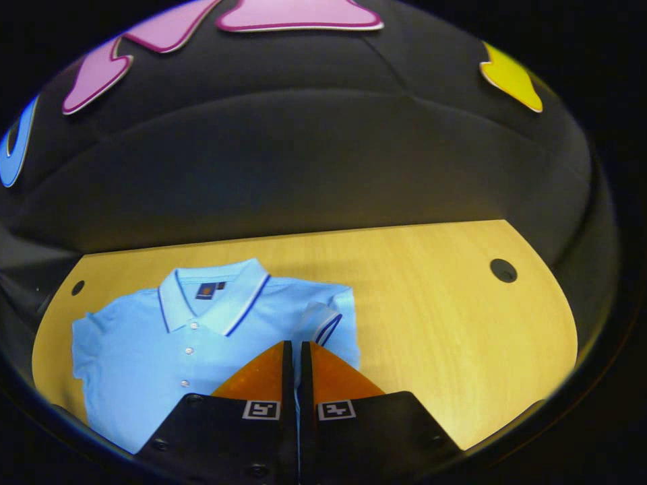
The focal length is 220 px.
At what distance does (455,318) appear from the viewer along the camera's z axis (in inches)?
7.98

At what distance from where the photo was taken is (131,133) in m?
0.146

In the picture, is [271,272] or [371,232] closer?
[271,272]

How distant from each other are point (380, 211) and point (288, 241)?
15.4 cm

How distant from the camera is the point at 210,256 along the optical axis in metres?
0.319

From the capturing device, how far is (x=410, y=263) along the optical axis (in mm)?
285

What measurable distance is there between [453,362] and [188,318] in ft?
1.030

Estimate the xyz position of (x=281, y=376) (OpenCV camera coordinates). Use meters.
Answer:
(-0.018, 0.076, 0.086)

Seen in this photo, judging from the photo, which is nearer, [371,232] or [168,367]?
[168,367]

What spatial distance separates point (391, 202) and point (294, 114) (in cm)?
19.4

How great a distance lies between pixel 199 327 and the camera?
0.686 ft

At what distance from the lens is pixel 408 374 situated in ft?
0.519

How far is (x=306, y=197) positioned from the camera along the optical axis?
28.4 cm

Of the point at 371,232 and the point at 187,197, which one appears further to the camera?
the point at 371,232

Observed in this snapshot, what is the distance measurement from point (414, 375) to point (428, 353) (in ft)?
0.101

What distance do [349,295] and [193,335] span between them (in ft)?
0.641

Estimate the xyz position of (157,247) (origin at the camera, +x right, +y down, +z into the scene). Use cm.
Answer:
(-33.1, 0.9, 34.0)

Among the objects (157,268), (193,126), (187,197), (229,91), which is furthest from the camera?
(157,268)

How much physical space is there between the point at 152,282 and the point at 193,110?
0.301 metres

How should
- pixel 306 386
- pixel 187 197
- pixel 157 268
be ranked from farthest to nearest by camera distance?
pixel 157 268
pixel 187 197
pixel 306 386

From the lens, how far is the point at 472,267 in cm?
26.6

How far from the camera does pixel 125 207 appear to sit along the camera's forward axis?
0.234 metres

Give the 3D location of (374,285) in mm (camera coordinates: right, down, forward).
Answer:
(64, 59, 259)
